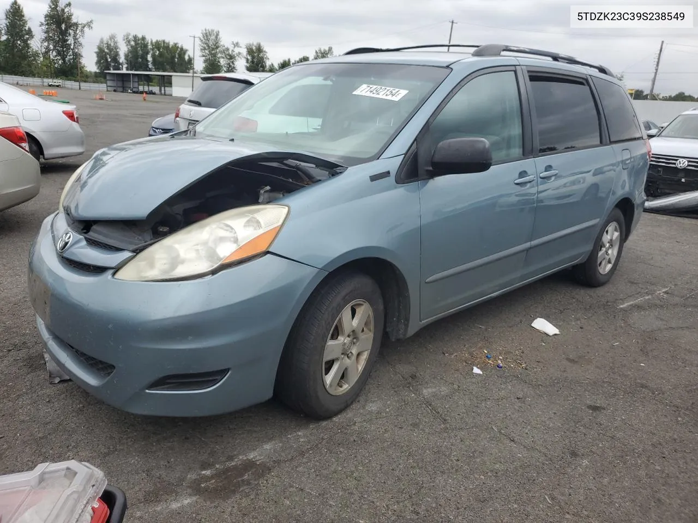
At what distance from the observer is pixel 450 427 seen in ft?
9.13

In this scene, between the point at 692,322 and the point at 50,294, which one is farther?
the point at 692,322

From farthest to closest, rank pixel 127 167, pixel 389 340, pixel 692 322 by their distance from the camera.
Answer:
pixel 692 322 > pixel 389 340 > pixel 127 167

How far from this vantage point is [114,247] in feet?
7.85

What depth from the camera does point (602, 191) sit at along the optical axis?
4480mm

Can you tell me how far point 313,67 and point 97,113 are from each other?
21.9 metres

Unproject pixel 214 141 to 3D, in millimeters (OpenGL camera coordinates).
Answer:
(-732, 655, -3115)

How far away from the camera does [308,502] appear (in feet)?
7.23

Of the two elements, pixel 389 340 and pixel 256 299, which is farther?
pixel 389 340

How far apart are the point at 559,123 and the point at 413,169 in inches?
67.5

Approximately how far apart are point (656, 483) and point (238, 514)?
5.88 ft

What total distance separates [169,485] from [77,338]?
0.69m

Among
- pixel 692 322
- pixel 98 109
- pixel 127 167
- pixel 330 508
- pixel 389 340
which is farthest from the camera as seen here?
pixel 98 109

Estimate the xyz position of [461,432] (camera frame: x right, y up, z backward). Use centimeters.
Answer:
(54, -82, -275)

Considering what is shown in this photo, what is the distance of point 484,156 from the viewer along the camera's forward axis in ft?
9.45

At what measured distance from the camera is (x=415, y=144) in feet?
9.71

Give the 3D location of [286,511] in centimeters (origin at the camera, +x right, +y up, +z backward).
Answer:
(-24, -94, -215)

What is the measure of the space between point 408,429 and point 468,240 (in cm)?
112

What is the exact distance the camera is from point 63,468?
47.2 inches

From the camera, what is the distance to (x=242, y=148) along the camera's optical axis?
286 cm

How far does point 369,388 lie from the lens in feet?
10.1

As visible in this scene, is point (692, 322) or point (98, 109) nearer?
point (692, 322)

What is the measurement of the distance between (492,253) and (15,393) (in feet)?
8.81
